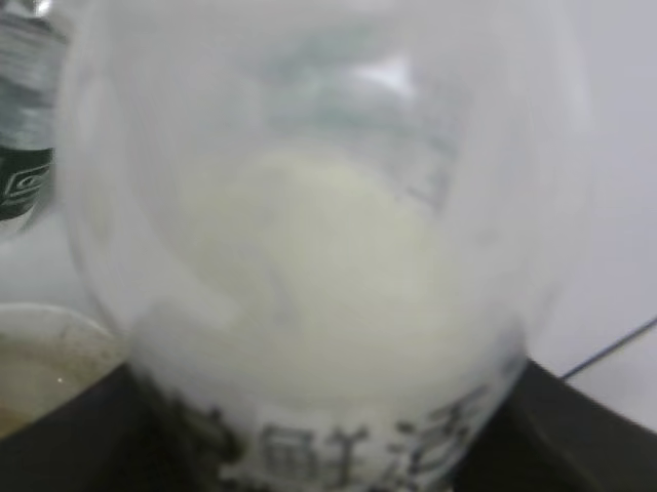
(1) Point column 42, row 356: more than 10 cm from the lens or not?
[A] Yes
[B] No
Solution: A
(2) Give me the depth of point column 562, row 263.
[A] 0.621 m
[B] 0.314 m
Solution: B
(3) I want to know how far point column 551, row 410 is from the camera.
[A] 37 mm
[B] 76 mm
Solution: B
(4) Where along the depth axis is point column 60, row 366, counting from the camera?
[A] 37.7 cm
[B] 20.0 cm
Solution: B
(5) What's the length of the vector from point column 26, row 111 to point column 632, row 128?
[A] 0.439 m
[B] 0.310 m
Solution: B
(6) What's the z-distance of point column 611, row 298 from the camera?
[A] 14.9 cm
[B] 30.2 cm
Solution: B
